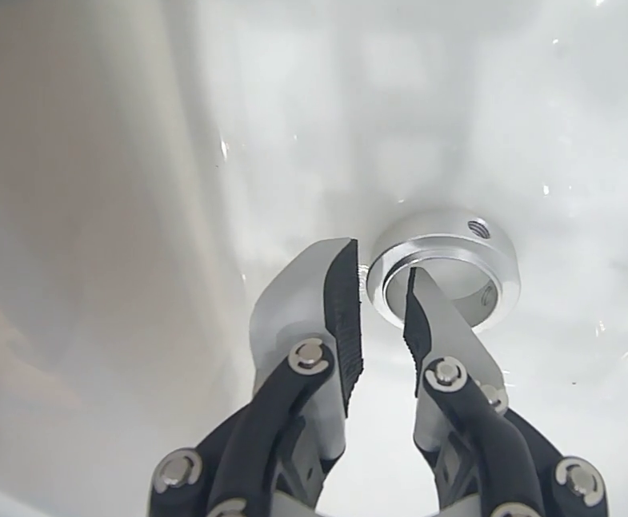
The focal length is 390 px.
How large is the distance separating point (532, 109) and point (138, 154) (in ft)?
0.371

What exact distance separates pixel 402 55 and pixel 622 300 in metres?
0.113

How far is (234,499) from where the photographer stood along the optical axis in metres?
0.063

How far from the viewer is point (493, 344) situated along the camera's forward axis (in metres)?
0.149

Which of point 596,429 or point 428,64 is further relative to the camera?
point 596,429

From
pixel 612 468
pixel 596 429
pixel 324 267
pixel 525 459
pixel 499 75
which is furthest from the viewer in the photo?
pixel 612 468

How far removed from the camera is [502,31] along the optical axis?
0.081m

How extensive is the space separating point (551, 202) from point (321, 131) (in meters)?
0.069

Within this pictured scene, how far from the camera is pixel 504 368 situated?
0.159 meters

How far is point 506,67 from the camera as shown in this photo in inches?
3.34

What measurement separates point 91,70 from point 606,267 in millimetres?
162

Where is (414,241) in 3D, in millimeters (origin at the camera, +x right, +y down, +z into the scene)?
(31, -5, 115)

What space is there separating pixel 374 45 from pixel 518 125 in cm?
4.1

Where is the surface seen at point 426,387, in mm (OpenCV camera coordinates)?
(25, 29, 82)

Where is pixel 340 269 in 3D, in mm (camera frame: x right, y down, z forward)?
(8, 3, 112)

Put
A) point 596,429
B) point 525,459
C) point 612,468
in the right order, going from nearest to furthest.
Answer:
point 525,459 < point 596,429 < point 612,468

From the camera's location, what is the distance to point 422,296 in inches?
4.42

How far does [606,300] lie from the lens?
0.398ft

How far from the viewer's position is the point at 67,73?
10.0cm

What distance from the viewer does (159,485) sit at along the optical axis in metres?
0.072

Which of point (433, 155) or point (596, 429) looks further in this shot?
point (596, 429)

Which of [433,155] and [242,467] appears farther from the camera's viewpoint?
[433,155]
